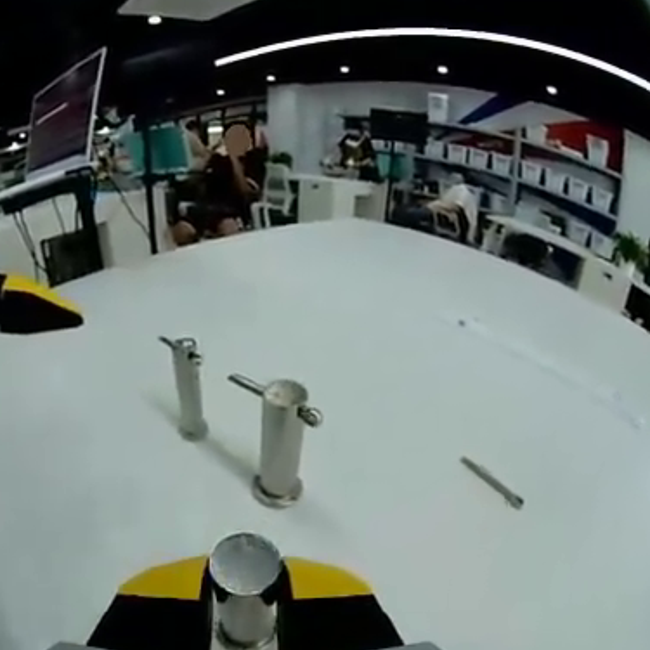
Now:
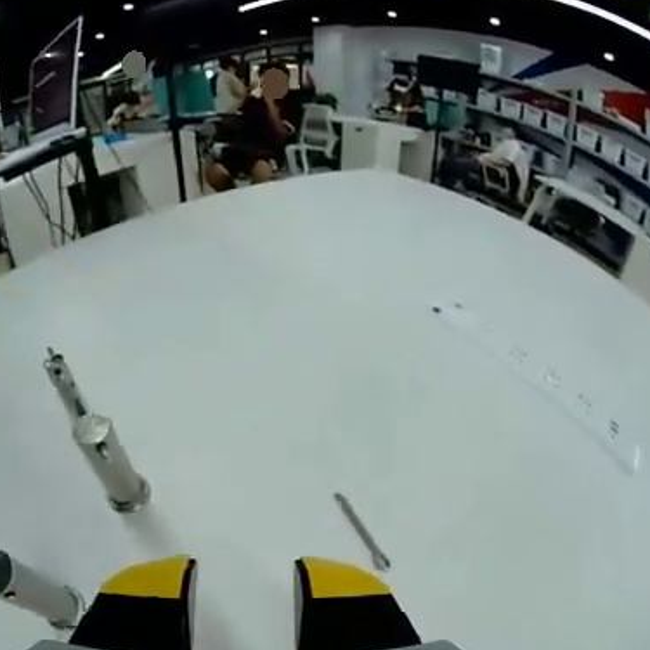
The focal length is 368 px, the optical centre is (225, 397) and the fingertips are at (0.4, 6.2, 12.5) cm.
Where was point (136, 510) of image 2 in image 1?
[288, 504]
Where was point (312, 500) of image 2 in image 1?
[439, 466]
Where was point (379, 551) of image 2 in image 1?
[513, 494]
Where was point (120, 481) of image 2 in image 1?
[284, 471]
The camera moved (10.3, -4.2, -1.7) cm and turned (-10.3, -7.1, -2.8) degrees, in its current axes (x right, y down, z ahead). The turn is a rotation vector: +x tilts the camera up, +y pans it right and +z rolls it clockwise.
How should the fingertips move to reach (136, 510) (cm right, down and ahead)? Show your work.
Match in image 1: (288, 504)
Lens distortion: small
With the camera's turn undone = (288, 504) rotated by (10.3, 7.1, 2.8) degrees = (329, 441)
Disparity in x = 329 − 136 = 193 px
Pixels from centre = 329 − 225 = 104 px
Depth = (focal length × move right − pixels from centre × move ahead) / disparity = (368 × 10.3 − 104 × (-1.7)) / 193 = (3790.4 − (-176.8)) / 193 = 3967.2 / 193 = 20.6 cm
Right of the camera ≈ -5.3 cm
Down from the camera ≈ 6.7 cm
Offset = (right, down, depth) − fingertips = (-5.3, 6.7, 20.6) − (0.4, 6.2, 12.5) = (-5.7, 0.5, 8.1) cm
Is that point where the fingertips would close? no
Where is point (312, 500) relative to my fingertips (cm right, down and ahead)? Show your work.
Match in image 1: (439, 466)
Lens distortion: too large to triangulate
Depth ≈ 19.7 cm
Right of the camera ≈ 4.9 cm
Down from the camera ≈ 5.8 cm
Offset = (right, down, depth) − fingertips = (4.9, 5.8, 19.7) − (0.4, 6.2, 12.5) = (4.5, -0.4, 7.2) cm
Is that point where the fingertips would close? no
